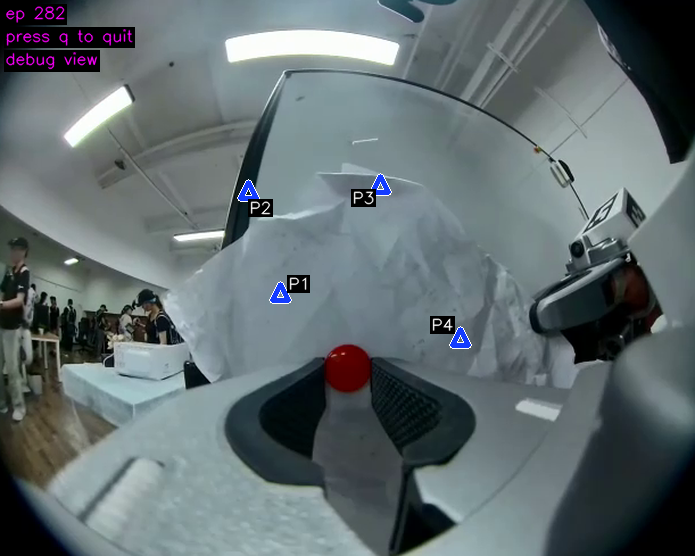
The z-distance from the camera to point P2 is 13 cm.
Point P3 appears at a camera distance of 12 cm.
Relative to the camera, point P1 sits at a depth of 11 cm.
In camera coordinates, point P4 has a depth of 11 cm.
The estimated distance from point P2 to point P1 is 10 cm.
